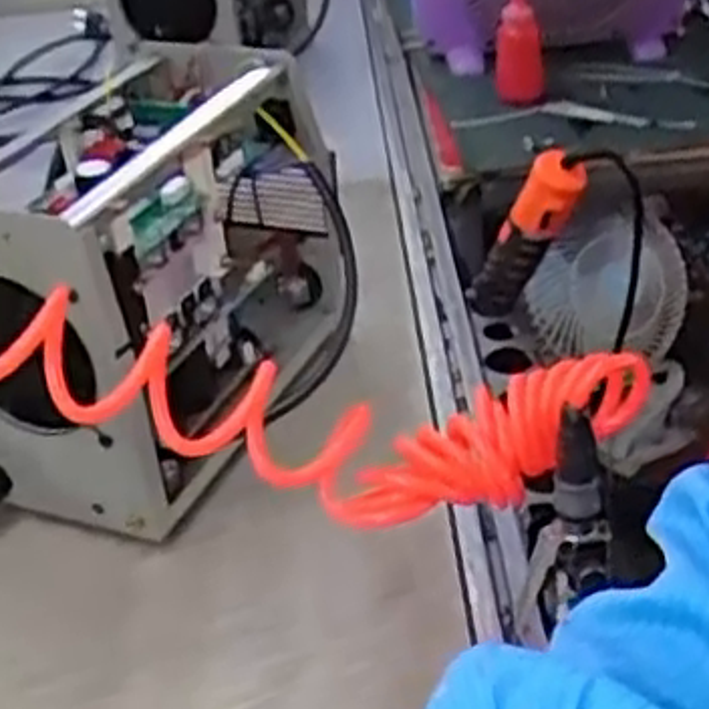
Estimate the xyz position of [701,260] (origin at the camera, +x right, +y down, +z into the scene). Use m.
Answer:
(0.477, -0.129, 1.625)

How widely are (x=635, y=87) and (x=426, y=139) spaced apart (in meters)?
0.225

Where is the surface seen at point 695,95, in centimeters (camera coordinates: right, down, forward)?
(34.7, -26.3, 119.8)

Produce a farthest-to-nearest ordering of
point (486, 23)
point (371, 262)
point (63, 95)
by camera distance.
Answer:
point (63, 95), point (486, 23), point (371, 262)

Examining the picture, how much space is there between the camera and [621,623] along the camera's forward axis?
0.389 m

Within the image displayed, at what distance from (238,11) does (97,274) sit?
663 mm

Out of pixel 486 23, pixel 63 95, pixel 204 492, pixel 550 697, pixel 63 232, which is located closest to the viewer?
pixel 550 697

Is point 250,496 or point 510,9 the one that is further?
point 510,9

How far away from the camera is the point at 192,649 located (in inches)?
28.15

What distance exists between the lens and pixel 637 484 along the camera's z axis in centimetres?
138.1

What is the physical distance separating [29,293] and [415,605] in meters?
0.296

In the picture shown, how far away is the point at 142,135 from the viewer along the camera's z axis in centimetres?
81.9

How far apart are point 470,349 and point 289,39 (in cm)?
70.1

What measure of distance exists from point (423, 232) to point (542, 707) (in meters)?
0.814

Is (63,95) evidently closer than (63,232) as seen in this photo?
No

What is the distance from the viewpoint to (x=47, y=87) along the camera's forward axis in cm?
148.2

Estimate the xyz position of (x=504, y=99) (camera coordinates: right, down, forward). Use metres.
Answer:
(0.150, -0.254, 1.178)

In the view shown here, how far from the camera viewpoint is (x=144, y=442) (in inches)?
29.32

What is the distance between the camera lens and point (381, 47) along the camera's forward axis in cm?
143.2

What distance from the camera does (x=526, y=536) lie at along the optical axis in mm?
804

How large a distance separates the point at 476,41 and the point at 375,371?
1.679ft

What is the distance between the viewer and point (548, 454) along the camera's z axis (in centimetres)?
67.0
